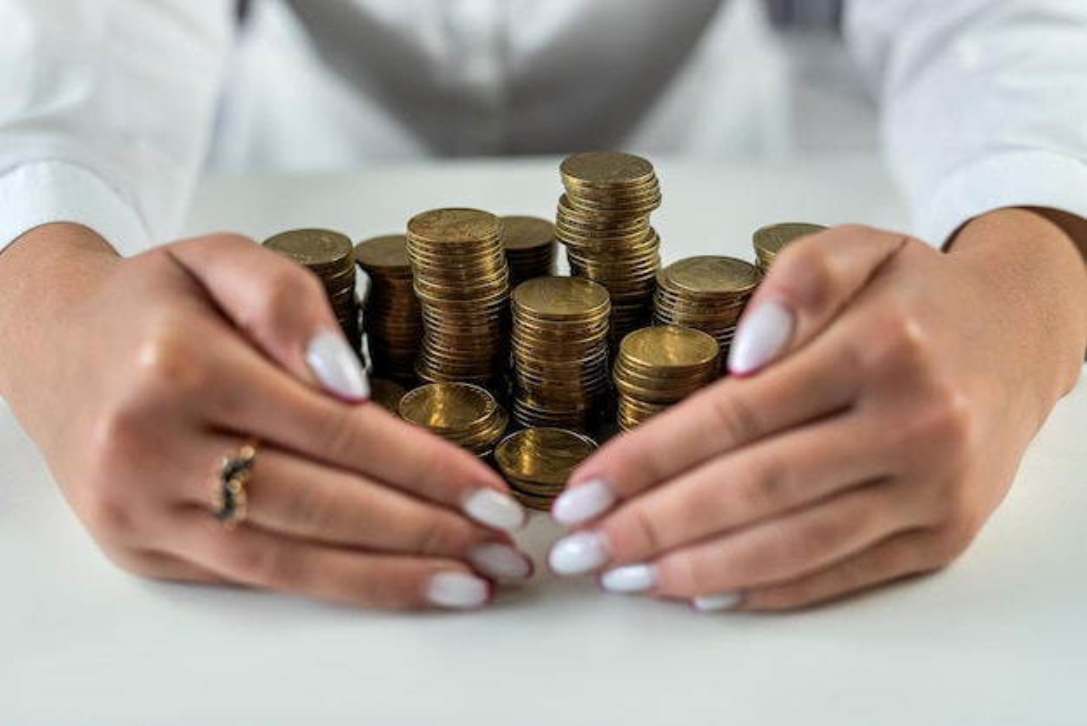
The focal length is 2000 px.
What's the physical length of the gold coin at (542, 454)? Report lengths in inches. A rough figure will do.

Around 1 inch long.

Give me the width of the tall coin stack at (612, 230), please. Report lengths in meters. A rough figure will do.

My estimate is 0.02 meters.

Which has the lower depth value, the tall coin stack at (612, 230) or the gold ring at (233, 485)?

It's the gold ring.

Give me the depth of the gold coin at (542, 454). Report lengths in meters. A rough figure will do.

About 0.49 meters.

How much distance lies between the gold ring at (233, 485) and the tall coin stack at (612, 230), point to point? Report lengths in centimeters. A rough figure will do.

roughly 13 centimeters

